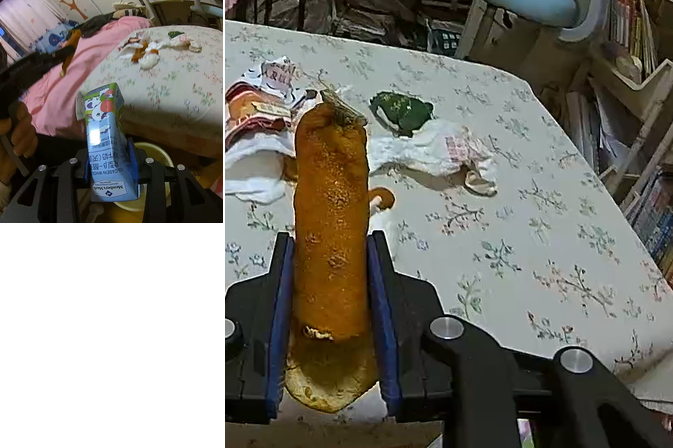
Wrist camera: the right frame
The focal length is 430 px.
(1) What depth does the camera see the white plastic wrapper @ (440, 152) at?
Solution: 37.7 centimeters
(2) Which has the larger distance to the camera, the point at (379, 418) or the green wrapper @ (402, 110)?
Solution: the green wrapper @ (402, 110)
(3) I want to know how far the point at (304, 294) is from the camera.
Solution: 10.7 centimeters
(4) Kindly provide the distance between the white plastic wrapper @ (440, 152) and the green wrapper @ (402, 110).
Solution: 7.9 centimeters
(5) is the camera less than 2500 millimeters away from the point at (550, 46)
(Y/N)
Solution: Y
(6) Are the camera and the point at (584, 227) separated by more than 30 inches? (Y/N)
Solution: N
